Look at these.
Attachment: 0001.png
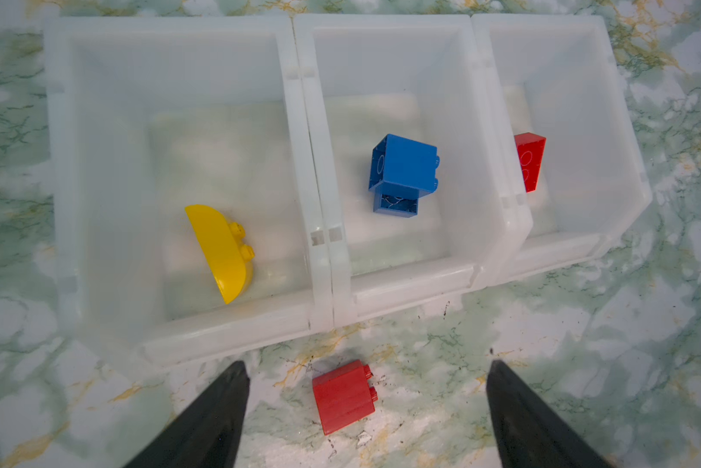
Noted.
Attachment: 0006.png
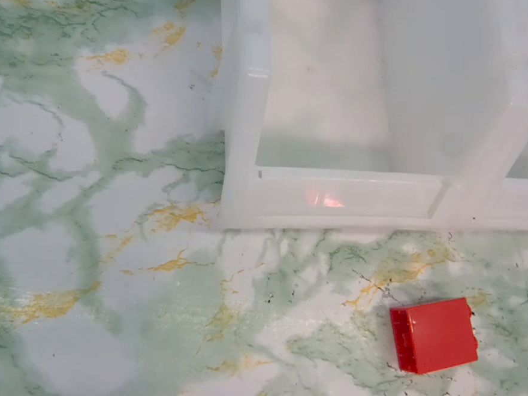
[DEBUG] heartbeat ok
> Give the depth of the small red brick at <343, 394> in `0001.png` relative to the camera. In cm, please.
20.8 cm
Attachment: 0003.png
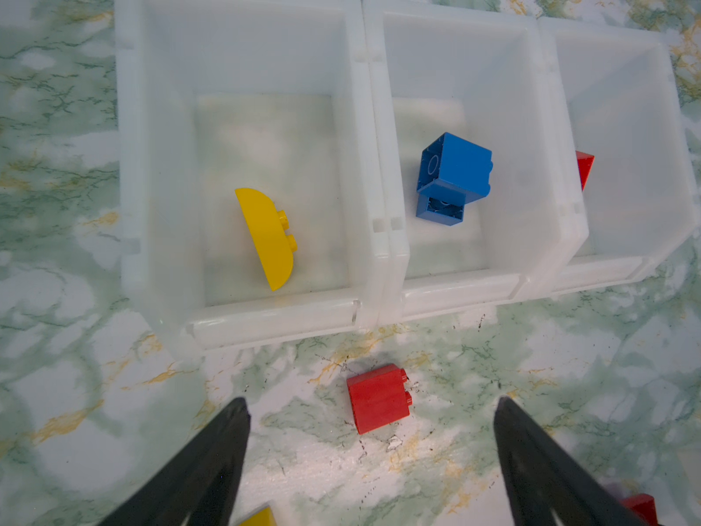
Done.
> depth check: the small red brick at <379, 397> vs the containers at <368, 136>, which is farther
the small red brick
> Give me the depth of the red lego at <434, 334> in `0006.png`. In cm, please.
21.1 cm
